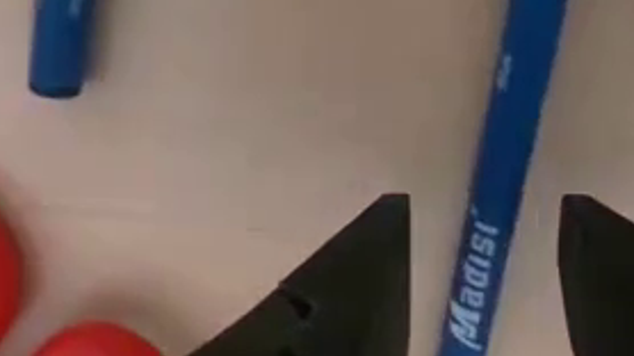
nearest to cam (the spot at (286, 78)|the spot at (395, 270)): the spot at (395, 270)
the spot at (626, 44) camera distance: 4 inches
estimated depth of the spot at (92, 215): 5 inches
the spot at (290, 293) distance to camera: 3 inches
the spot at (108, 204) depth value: 5 inches
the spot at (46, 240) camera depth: 5 inches
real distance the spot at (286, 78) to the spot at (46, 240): 2 inches
